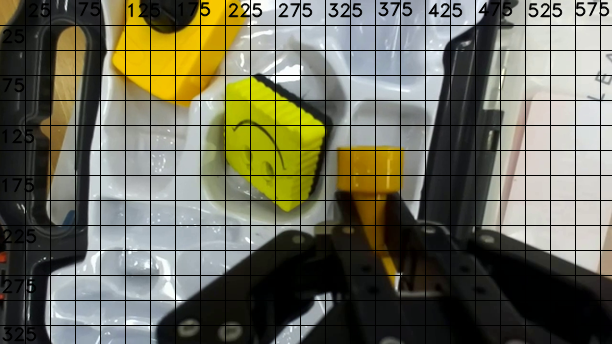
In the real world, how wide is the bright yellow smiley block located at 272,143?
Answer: 52 millimeters
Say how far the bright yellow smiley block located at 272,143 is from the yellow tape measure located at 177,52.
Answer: 63 millimeters
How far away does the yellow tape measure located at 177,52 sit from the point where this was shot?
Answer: 163 millimeters
